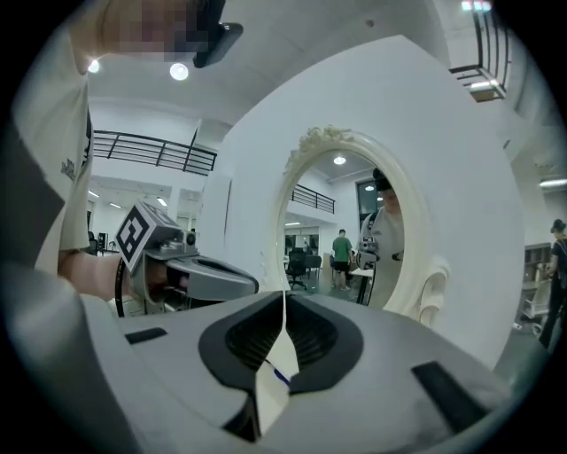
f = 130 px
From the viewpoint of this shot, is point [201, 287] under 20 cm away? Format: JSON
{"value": true}
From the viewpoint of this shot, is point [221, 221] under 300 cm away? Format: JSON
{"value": true}
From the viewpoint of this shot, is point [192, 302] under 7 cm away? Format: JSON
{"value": false}
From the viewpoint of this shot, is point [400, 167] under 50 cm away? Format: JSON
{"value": true}
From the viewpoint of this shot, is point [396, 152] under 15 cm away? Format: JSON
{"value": false}
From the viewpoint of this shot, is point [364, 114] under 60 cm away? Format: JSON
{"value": true}
